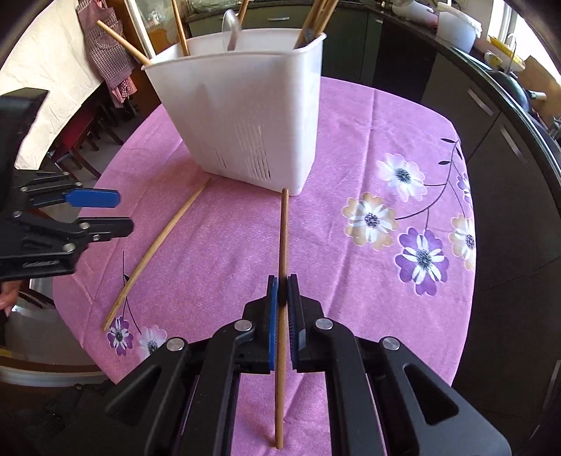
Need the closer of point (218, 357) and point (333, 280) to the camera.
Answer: point (218, 357)
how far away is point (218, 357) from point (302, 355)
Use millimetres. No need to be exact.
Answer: 30
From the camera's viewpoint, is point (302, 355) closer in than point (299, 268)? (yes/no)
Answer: Yes.
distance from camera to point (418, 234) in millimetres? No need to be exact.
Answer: 201
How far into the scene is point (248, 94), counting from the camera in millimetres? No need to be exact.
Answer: 120
